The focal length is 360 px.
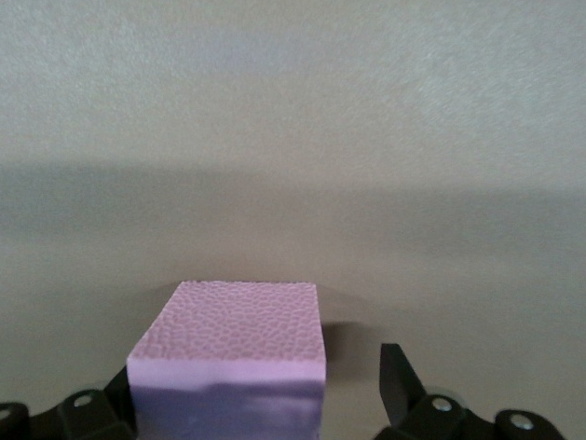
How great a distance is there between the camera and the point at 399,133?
145mm

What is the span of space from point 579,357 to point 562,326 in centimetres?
2.0

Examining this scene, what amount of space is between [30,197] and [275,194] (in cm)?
10.3

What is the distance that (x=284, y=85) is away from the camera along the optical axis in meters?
0.141

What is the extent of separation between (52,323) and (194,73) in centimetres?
12.9

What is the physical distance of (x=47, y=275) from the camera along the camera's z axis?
159 millimetres

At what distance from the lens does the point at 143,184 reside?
15.0cm

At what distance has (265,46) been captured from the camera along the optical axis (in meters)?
0.138

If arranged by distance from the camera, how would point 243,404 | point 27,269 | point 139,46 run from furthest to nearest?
point 27,269, point 139,46, point 243,404

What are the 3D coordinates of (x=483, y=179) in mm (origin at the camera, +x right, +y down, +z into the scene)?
(80, -17, 149)

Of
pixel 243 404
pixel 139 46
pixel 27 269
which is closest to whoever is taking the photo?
pixel 243 404

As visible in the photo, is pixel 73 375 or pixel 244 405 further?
pixel 73 375

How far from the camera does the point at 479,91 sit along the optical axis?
5.55 inches

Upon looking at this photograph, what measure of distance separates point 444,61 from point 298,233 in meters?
0.089

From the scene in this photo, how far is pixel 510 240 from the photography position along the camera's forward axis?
6.11 inches

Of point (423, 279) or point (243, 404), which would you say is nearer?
point (243, 404)

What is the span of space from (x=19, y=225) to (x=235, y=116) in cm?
10.4

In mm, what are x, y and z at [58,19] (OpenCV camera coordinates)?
(-87, -75, 136)

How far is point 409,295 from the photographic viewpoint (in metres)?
0.161

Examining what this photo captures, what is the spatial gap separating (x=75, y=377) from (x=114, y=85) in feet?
0.444

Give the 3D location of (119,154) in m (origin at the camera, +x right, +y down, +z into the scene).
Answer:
(-0.070, -0.027, 0.147)

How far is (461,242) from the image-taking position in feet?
0.510

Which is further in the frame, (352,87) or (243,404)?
(352,87)
